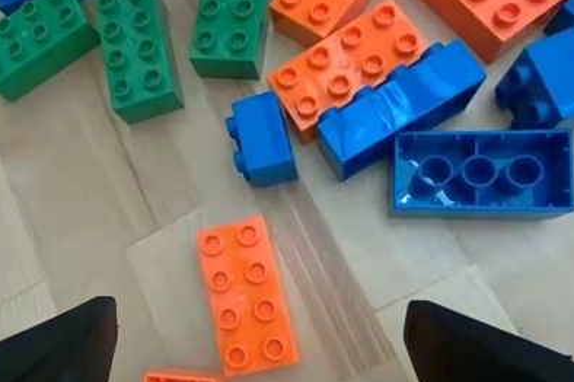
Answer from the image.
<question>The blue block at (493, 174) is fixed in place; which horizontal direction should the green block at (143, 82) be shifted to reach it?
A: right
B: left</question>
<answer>A</answer>
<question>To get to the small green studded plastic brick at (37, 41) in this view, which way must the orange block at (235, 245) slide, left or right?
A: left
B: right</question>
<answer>A</answer>
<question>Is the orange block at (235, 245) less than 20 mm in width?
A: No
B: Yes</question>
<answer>A</answer>
